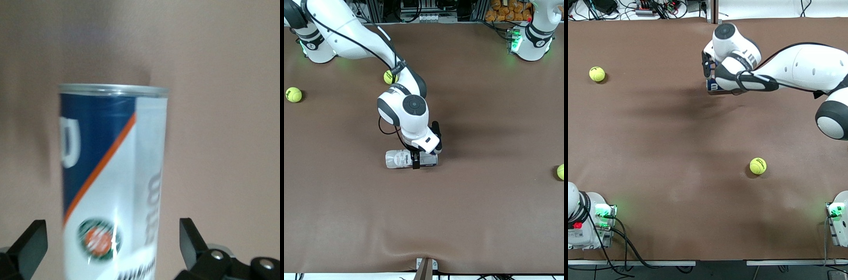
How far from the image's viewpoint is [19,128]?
189mm

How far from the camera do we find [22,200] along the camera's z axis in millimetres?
202

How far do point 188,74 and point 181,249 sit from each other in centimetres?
14.5

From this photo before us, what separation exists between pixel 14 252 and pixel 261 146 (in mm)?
232

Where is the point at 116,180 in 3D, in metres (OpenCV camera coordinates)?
(-0.013, 0.022, 0.121)

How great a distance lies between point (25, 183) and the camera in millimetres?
199

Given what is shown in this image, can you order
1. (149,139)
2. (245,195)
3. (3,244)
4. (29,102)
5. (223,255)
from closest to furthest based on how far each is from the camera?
(223,255)
(149,139)
(29,102)
(3,244)
(245,195)

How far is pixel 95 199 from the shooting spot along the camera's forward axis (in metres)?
0.12

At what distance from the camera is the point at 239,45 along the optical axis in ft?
0.69

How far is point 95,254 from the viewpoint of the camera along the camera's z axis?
126 mm

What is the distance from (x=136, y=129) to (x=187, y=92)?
10.8 centimetres

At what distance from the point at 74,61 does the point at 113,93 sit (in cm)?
9.5

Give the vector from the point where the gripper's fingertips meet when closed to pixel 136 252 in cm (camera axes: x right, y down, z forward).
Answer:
(1.7, 0.7, -3.0)

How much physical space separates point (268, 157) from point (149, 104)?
0.583 feet

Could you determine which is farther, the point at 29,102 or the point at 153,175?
the point at 29,102

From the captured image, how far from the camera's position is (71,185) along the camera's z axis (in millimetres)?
125

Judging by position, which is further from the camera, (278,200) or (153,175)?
(278,200)

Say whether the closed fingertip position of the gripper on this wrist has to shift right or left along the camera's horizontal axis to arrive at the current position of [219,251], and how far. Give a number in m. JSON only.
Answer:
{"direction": "right", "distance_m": 0.057}

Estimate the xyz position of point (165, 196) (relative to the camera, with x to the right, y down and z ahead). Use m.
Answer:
(0.026, 0.057, 0.229)

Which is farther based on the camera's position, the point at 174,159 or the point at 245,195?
the point at 245,195

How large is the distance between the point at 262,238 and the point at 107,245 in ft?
0.71

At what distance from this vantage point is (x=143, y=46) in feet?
0.64

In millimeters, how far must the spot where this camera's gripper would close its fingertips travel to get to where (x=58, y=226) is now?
80

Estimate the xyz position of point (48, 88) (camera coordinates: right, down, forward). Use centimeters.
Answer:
(-7.7, -4.4, 18.6)

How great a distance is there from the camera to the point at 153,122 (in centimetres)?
13.0

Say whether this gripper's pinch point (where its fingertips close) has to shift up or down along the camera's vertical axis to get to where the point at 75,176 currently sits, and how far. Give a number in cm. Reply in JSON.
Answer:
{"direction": "up", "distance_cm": 4.0}

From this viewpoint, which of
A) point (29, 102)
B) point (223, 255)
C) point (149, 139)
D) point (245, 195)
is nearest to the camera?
point (223, 255)
